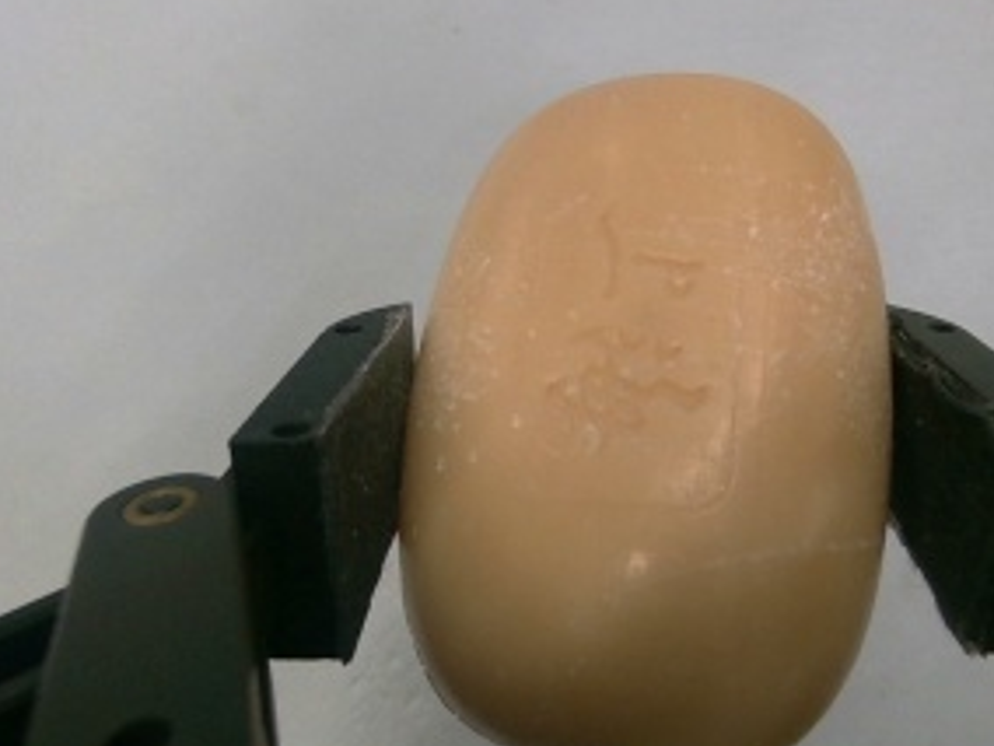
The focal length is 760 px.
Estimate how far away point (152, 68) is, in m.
0.18
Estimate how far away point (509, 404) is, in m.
0.08
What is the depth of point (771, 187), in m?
0.09
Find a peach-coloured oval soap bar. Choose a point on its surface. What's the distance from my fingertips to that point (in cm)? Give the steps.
Where the fingertips would meet: pixel (621, 345), depth ≈ 10.8 cm
Peach-coloured oval soap bar: pixel (652, 415), depth ≈ 7.5 cm
Ahead = object depth − fingertip depth = 7.5 − 10.8 = -3.3 cm
Right of the fingertips ≈ 0.2 cm
Down from the fingertips ≈ 0.8 cm
Distance = √(ahead² + right² + down²) = √((-3.3)² + 0.2² + 0.8²) = 3.4 cm
